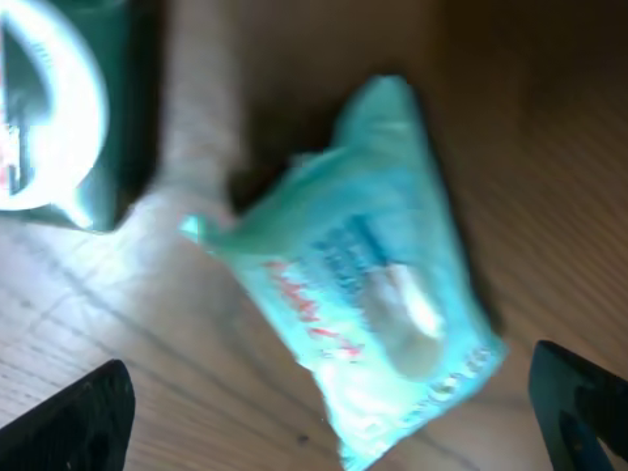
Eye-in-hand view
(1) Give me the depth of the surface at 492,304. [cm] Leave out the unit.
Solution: 18.2
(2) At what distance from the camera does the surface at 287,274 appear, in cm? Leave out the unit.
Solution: 13.4
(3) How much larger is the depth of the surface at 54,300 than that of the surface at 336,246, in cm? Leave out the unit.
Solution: 2.2
